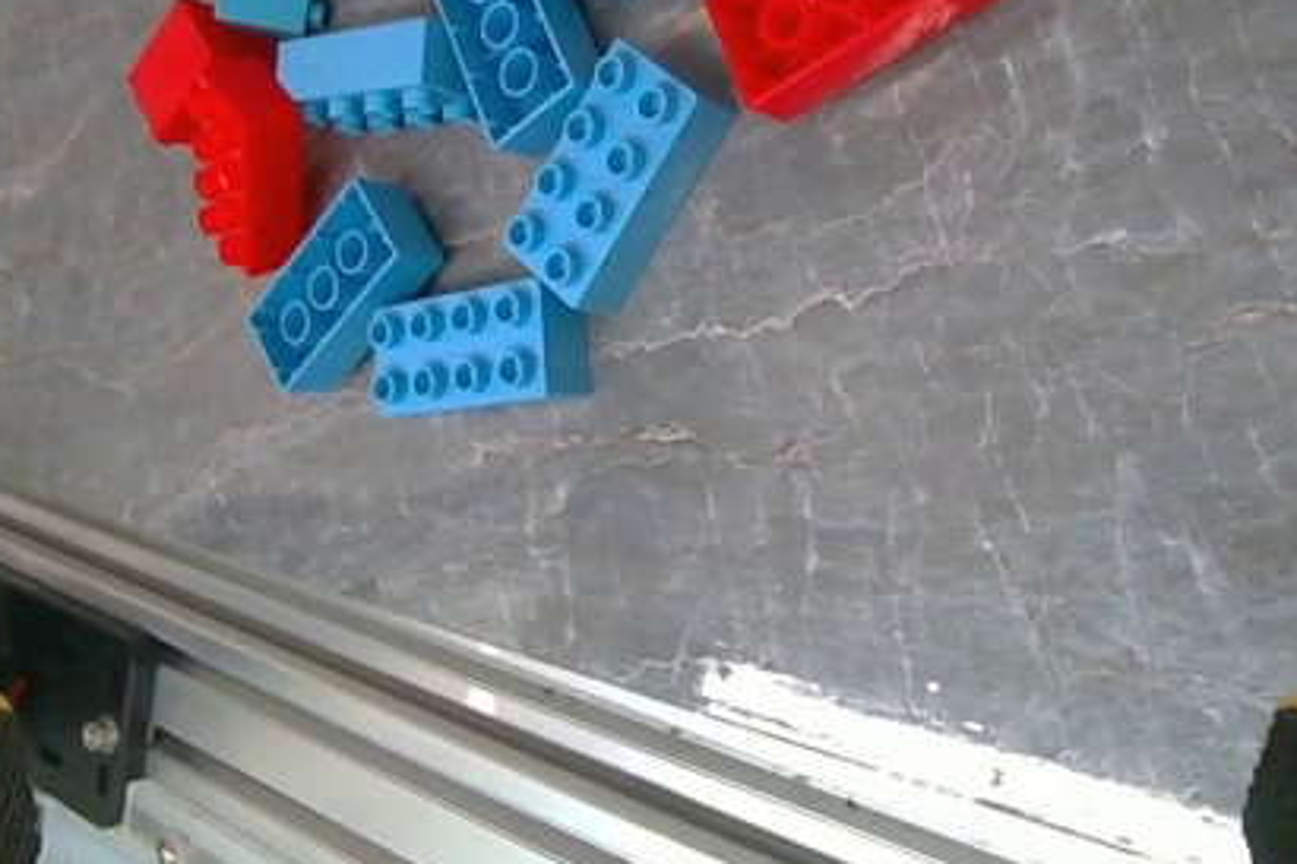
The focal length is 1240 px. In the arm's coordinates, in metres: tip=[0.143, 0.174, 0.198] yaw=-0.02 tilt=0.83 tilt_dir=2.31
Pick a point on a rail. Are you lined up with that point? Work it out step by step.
Rail: pixel (558, 751)
Spot straight below the gripper: (1218, 542)
Offset right in the picture: about -0.171 m
Offset up in the picture: about -0.065 m
Picture right, in the arm's axes = (cos(yaw), sin(yaw)) = (cos(-0.02), sin(-0.02)) = (1.000, -0.020)
Picture up, in the arm's axes = (-sin(yaw), cos(yaw)) = (0.020, 1.000)
Move = offset right * picture right + offset up * picture up = -0.171 * (1.000, -0.020) + (-0.065) * (0.020, 1.000) = (-0.172, -0.062) m
New position = tip + move = (0.143, 0.174) + (-0.172, -0.062) = (-0.029, 0.112) m
Length of the move = sqrt((-0.172)^2 + (-0.062)^2) = 0.183 m
Lined up (within 0.02 m)? 0.183 >= 0.02, so no
